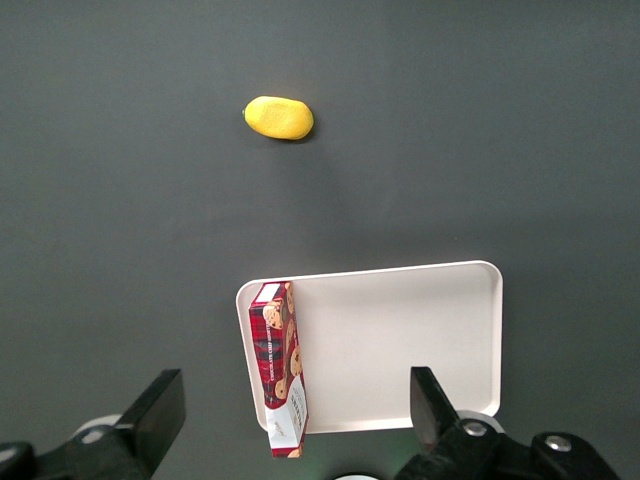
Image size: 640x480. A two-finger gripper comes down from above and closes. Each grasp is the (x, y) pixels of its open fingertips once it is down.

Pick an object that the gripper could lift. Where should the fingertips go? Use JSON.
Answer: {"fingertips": [[276, 145], [282, 90]]}

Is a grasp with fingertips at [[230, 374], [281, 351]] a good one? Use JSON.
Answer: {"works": false, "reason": "finger_hits_object"}

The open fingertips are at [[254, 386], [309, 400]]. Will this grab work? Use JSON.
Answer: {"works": true}

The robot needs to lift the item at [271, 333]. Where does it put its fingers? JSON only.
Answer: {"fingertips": [[251, 370], [304, 373]]}

